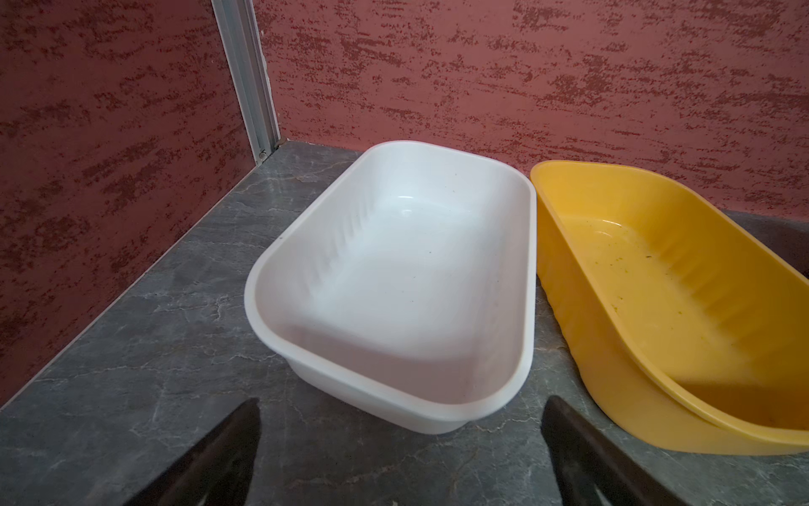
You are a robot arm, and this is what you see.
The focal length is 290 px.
How much lateral travel brings the tool tip in line with the yellow tub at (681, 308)?
right by 25.4 cm
how much further forward from fingertips to the yellow tub
14.3 cm
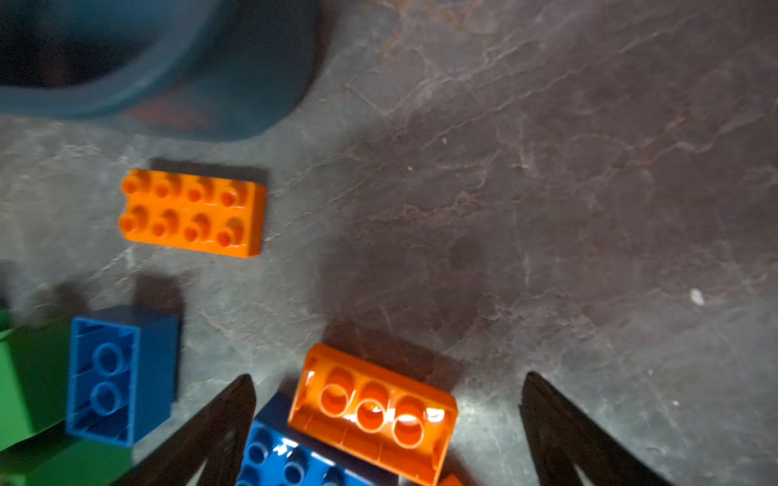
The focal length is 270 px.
How much lateral travel brings the tool tip in line with the orange lego at (379, 416)?
left by 0.1 cm
how much further forward from fingertips to the orange lego at (379, 416)
0.9 cm
